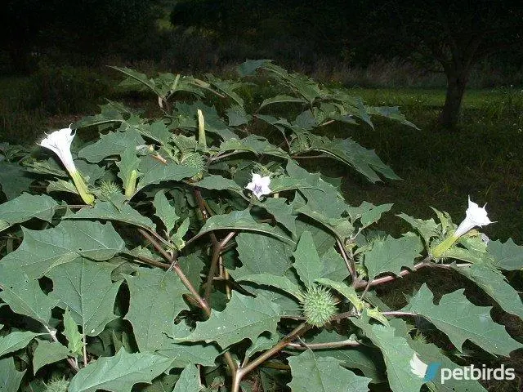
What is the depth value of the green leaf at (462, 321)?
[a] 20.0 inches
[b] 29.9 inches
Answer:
[b] 29.9 inches
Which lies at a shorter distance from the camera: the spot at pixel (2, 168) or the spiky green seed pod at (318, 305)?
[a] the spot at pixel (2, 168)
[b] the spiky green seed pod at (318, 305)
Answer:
[b] the spiky green seed pod at (318, 305)
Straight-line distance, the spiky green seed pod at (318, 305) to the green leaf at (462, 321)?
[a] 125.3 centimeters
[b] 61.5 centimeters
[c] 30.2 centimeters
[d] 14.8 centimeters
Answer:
[d] 14.8 centimeters
